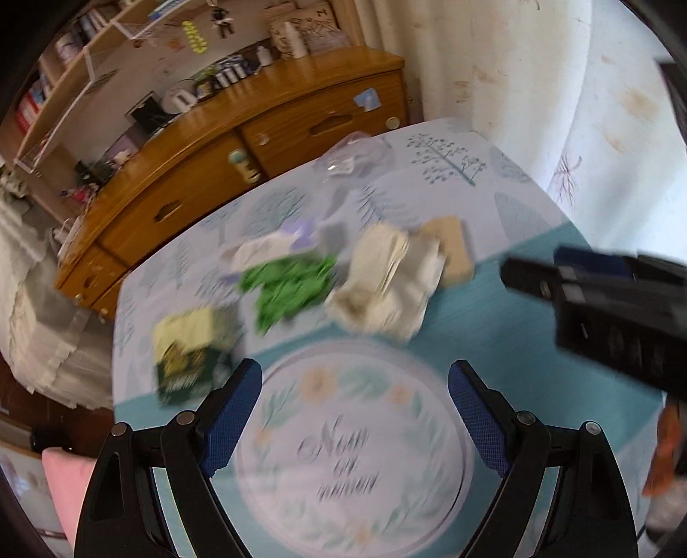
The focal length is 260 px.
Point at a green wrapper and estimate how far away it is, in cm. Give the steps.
Location: (287, 287)
Edges: (255, 302), (335, 267)
Size in pixels = sqrt((335 - 255)^2 + (302 - 267)^2) = 87 px
Real size ≈ 8.0 cm
Depth = focal length * real size / size in pixels = 260 * 8.0 / 87 = 23.9 cm
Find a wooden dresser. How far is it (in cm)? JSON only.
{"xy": [257, 128], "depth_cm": 41.9}
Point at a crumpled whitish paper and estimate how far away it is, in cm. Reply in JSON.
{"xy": [386, 279], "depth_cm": 17.7}
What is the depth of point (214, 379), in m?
0.208
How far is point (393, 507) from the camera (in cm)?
15.7
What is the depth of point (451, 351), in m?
0.202
